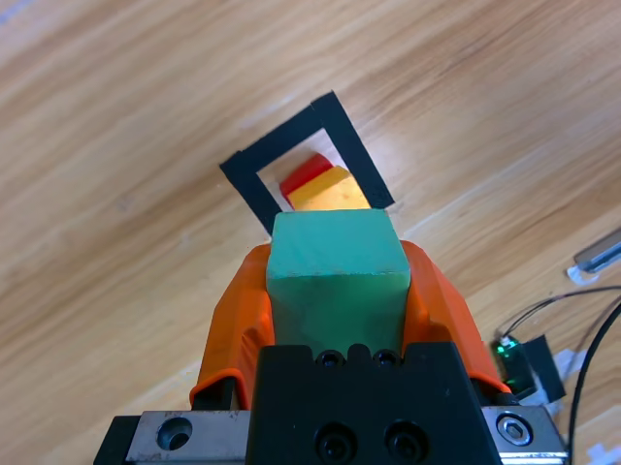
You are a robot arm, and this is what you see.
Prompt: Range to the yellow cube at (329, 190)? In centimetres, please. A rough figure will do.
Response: 23 centimetres.

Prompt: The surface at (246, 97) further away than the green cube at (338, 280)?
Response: Yes.

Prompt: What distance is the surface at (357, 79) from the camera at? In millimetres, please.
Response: 285 millimetres.

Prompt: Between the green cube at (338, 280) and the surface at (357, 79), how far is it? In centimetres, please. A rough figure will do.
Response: 22 centimetres.

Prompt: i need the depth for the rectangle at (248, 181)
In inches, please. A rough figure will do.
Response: 12 inches.

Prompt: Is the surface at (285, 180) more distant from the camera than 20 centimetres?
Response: Yes.

